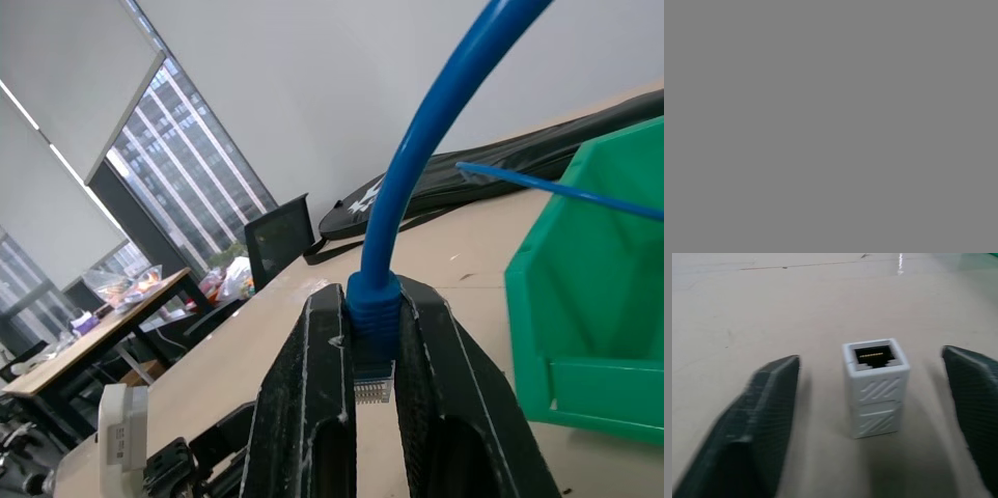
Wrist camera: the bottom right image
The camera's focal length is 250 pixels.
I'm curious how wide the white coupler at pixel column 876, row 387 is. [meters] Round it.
0.02 m.
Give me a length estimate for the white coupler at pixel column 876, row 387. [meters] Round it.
0.03 m.
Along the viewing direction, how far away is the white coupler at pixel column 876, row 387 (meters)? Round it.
0.08 m.
